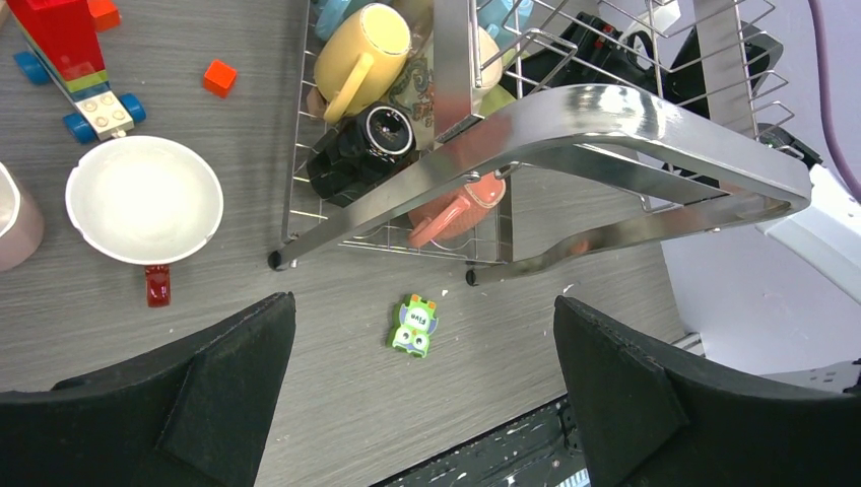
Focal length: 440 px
**Question:** If the pale pink cup at (22, 222) is towed to the right on screen, is it being pulled toward the yellow cup at (362, 56)?
A: yes B: no
**Answer:** A

**Question:** Counting pixel columns from the left edge, does the yellow cup at (362, 56) sit in a lower-numbered column than the pale pink cup at (22, 222)?
A: no B: yes
**Answer:** A

